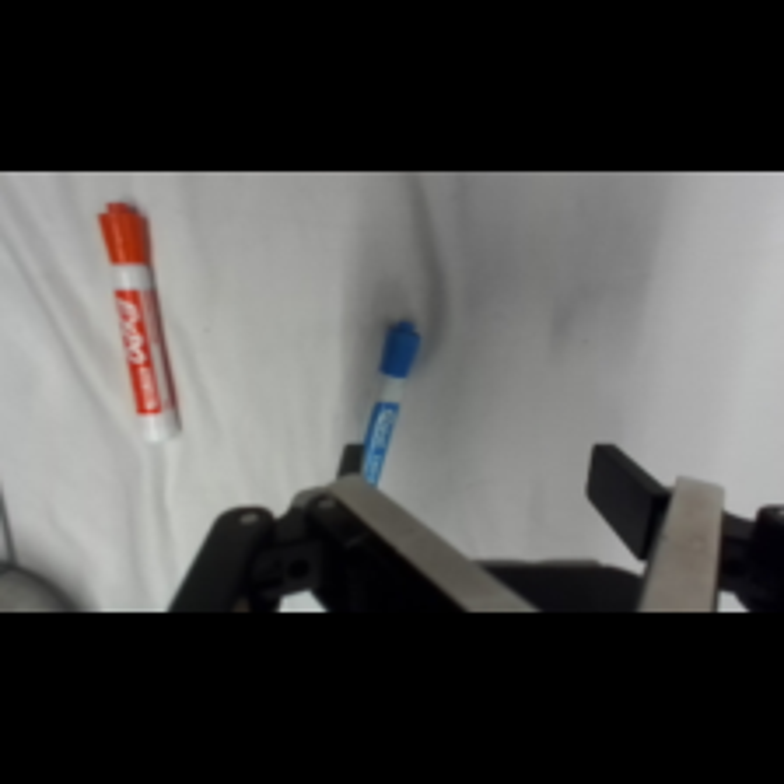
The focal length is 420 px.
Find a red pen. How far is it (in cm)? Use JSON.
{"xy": [138, 323], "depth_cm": 21.1}
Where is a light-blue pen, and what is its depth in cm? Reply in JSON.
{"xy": [390, 390], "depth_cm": 22.1}
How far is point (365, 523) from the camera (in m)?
0.093
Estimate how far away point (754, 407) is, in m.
0.259
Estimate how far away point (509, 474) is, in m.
0.260
